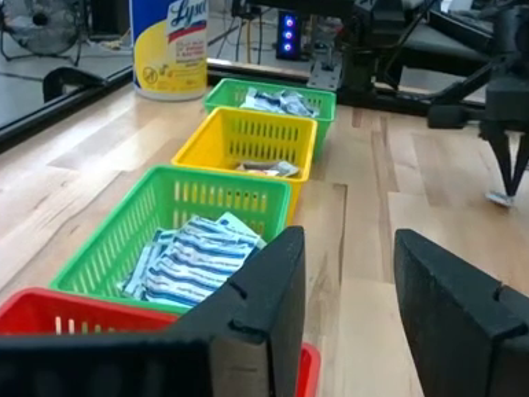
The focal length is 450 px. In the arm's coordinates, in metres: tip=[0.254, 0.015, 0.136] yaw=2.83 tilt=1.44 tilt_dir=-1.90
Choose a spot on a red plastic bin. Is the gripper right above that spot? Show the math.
Red plastic bin: pixel (41, 311)
Spot straight below the gripper: below the picture
Offset right in the picture ≈ -0.138 m
Offset up in the picture ≈ 0.080 m
Picture right, in the arm's axes = (cos(yaw), sin(yaw)) = (cos(2.83), sin(2.83)) = (-0.952, 0.307)
Picture up, in the arm's axes = (-sin(yaw), cos(yaw)) = (-0.307, -0.952)
Move = offset right × picture right + offset up × picture up = -0.138 × (-0.952, 0.307) + 0.080 × (-0.307, -0.952) = (0.107, -0.119) m
New position = tip + move = (0.254, 0.015) + (0.107, -0.119) = (0.361, -0.104) m
Length of the move = √(0.107² + (-0.119)²) = 0.160 m
Lined up (within 0.02 m)? 0.160 ≥ 0.02, so no
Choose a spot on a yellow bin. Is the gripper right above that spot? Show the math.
Yellow bin: pixel (241, 135)
Spot straight below the gripper: below the picture
Offset right in the picture ≈ -0.077 m
Offset up in the picture ≈ 0.385 m
Picture right, in the arm's axes = (cos(yaw), sin(yaw)) = (cos(2.83), sin(2.83)) = (-0.952, 0.307)
Picture up, in the arm's axes = (-sin(yaw), cos(yaw)) = (-0.307, -0.952)
Move = offset right × picture right + offset up × picture up = -0.077 × (-0.952, 0.307) + 0.385 × (-0.307, -0.952) = (-0.045, -0.390) m
New position = tip + move = (0.254, 0.015) + (-0.045, -0.390) = (0.209, -0.375) m
Length of the move = √((-0.045)² + (-0.390)²) = 0.393 m
Lined up (within 0.02 m)? 0.393 ≥ 0.02, so no
